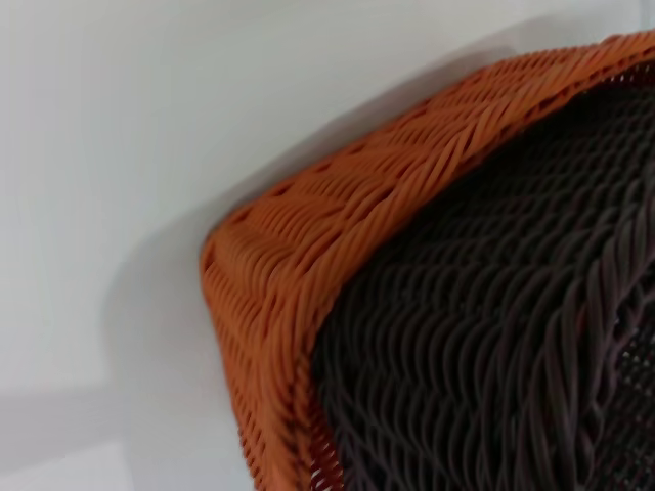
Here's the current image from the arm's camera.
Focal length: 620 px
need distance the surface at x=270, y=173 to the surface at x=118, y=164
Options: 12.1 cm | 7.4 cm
7.4 cm
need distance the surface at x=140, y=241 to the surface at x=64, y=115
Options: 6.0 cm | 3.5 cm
6.0 cm
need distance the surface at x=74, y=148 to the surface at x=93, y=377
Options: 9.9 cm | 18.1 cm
9.9 cm
